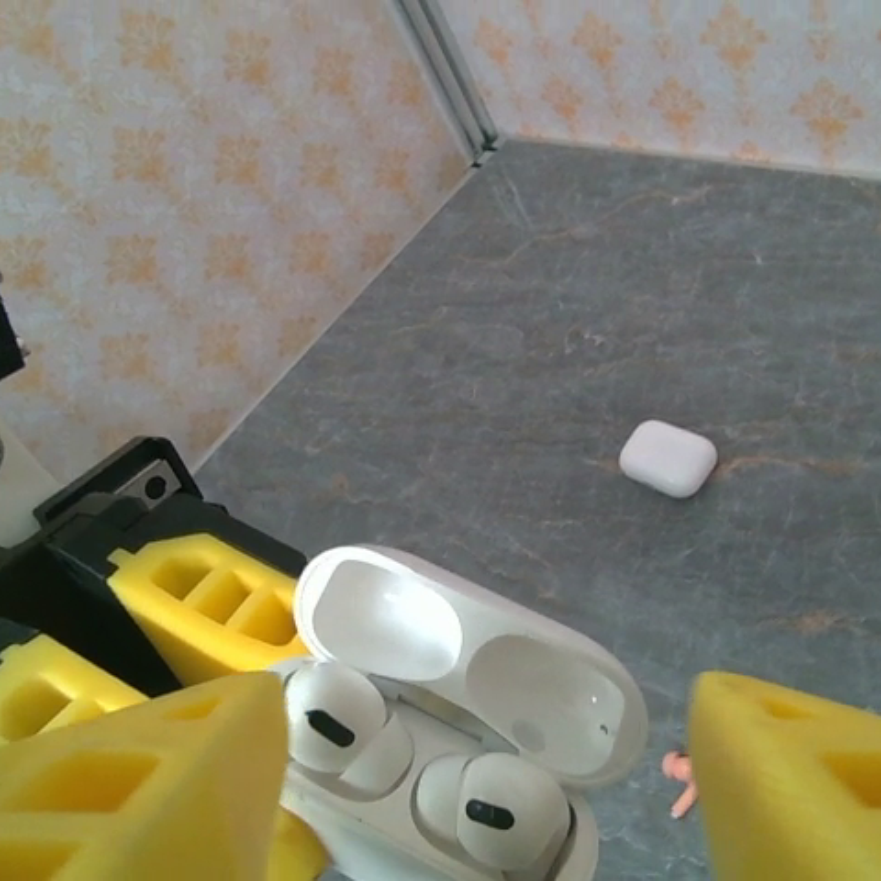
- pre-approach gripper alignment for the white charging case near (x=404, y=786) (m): left 0.01, then down 0.02
